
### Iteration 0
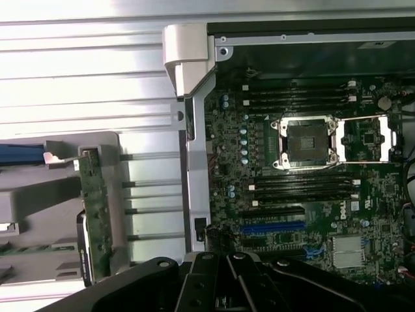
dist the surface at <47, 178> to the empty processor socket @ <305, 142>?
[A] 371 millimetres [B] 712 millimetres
[A] 371 millimetres

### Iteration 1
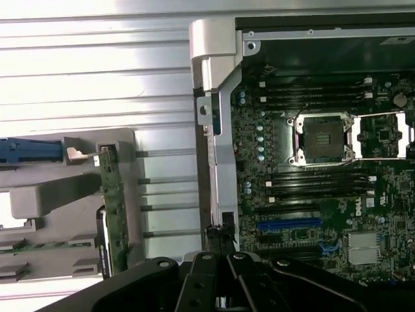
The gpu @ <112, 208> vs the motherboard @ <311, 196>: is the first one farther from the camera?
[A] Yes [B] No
[B] No
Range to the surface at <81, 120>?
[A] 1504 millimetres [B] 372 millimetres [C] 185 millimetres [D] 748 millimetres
[B] 372 millimetres

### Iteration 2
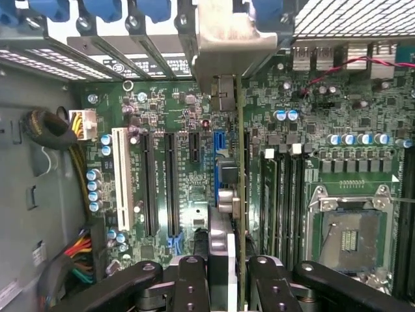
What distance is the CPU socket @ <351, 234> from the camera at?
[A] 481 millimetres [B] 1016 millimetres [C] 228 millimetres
[C] 228 millimetres

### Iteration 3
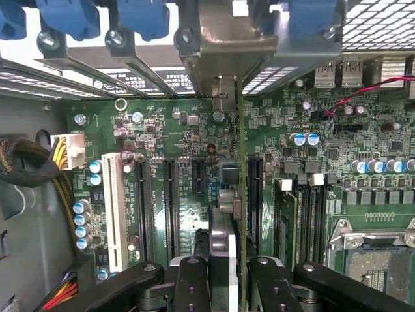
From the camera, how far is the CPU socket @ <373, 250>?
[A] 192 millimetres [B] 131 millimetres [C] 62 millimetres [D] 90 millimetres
[A] 192 millimetres
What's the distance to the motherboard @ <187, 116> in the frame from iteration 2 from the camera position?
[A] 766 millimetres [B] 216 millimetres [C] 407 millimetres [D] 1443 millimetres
[B] 216 millimetres
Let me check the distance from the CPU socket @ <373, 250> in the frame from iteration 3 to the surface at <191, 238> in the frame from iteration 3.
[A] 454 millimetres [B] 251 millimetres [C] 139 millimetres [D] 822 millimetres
[C] 139 millimetres
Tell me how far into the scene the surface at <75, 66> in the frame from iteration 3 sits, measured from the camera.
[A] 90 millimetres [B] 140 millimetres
[A] 90 millimetres
